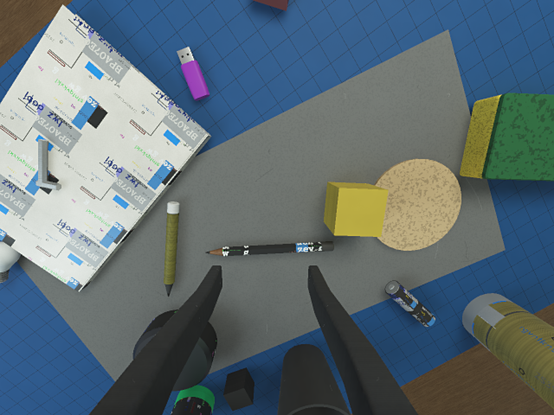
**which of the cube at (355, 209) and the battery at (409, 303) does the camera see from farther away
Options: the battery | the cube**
the battery

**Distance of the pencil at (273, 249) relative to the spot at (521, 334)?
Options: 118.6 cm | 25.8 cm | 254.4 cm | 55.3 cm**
25.8 cm

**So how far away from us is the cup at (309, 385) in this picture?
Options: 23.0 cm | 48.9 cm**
23.0 cm

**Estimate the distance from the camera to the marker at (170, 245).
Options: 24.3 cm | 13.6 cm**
24.3 cm

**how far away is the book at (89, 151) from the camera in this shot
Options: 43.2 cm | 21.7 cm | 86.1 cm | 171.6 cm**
21.7 cm

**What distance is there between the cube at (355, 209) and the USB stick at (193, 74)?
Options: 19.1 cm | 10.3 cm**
19.1 cm

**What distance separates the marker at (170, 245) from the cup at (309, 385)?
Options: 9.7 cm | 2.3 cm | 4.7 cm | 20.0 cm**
20.0 cm

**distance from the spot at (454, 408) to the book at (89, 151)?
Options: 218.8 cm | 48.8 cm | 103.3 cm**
218.8 cm

